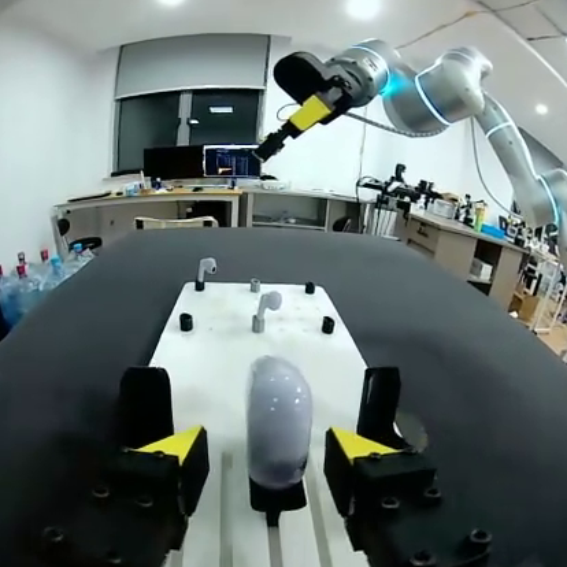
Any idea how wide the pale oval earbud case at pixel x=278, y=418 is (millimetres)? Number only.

22

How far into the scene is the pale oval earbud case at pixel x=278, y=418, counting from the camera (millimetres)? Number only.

91

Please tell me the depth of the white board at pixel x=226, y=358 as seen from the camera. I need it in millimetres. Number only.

207

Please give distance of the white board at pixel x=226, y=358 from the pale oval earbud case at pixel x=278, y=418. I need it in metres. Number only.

0.120

